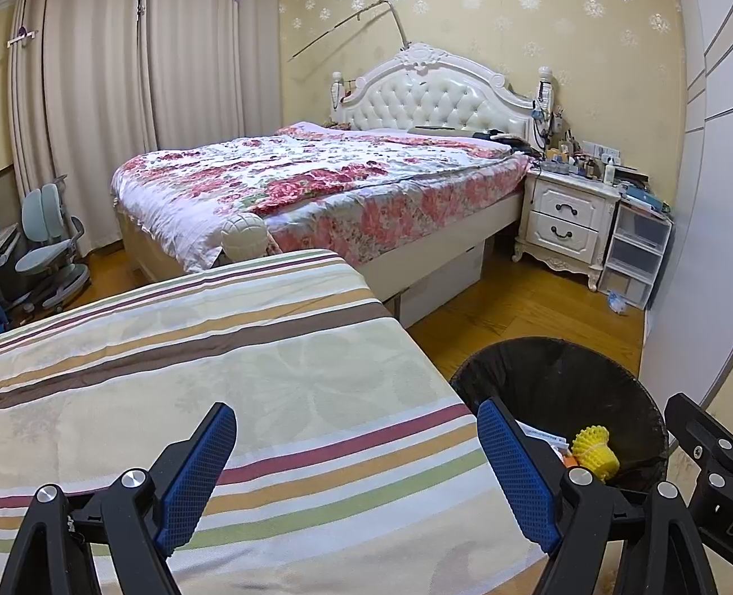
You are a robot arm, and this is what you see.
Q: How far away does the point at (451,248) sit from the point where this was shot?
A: The point at (451,248) sits about 4.3 ft away.
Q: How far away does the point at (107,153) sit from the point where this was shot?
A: The point at (107,153) sits about 6.3 ft away.
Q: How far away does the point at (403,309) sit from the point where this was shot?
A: The point at (403,309) sits about 4.2 ft away.
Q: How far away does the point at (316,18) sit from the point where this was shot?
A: The point at (316,18) sits about 8.1 ft away.
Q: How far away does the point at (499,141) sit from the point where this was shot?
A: The point at (499,141) sits about 5.6 ft away.
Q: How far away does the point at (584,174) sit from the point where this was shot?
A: The point at (584,174) sits about 5.2 ft away.
